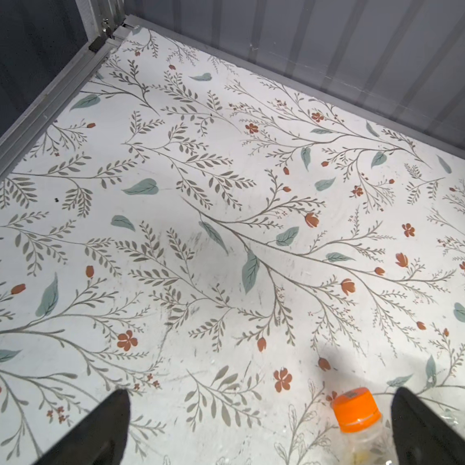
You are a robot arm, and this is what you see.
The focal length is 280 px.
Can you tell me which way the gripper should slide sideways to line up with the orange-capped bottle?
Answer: right
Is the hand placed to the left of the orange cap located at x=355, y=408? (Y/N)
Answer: Y
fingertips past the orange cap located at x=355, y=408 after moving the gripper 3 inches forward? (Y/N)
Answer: Y
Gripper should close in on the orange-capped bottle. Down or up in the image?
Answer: down
